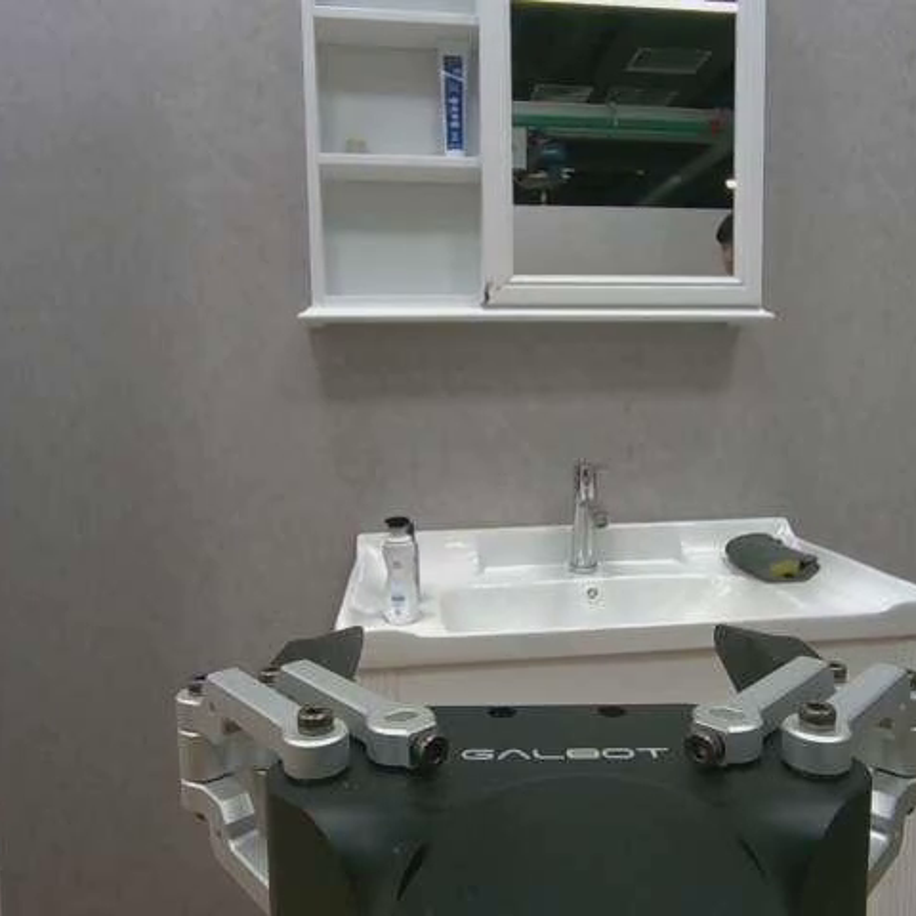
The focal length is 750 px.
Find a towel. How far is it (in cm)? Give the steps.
Pixel: (771, 556)
Edge pixels: (729, 541), (807, 578)
Size in the image = √((807 - 729)² + (578 - 541)²) = 86 px
Physical size ≈ 14.6 cm
Depth = focal length × physical size / size in the image = 750 × 14.6 / 86 = 127.3 cm
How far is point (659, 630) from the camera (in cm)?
94.6
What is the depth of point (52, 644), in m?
1.301
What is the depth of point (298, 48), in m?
1.253
